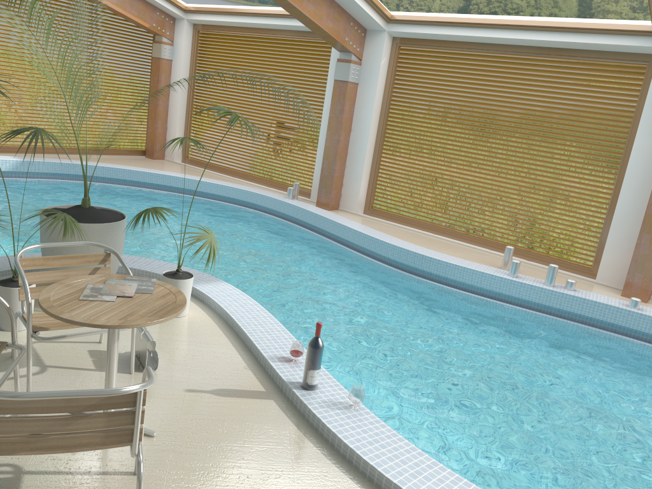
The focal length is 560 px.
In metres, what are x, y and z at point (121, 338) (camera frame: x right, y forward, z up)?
(-1.45, 4.01, -0.67)

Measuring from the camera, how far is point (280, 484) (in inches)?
109

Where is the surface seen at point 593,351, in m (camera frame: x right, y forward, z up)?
(2.79, 5.88, -1.11)

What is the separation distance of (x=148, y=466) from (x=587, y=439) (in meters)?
3.11

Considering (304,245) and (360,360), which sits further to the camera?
(304,245)

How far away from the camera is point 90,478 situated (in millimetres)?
2602

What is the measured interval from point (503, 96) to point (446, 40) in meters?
1.26

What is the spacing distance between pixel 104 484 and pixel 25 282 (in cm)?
122

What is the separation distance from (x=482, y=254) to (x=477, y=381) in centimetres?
384

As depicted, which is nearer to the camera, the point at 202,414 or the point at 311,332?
the point at 202,414

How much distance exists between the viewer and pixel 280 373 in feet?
12.1

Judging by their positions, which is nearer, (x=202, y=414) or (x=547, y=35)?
(x=202, y=414)

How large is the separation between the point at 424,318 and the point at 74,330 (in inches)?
139

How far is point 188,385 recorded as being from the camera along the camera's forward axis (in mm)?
3522

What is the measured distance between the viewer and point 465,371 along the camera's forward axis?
4931 mm

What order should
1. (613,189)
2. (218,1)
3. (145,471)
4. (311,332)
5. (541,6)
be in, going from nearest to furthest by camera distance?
(145,471)
(311,332)
(613,189)
(541,6)
(218,1)

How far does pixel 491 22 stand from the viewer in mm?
7975

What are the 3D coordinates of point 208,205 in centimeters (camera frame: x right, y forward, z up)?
(-208, 999, 68)

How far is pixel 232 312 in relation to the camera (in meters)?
4.56

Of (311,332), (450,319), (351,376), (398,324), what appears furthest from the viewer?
(450,319)

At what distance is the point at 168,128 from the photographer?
1267 cm

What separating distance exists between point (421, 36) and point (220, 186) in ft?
14.3

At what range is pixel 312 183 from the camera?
34.0ft
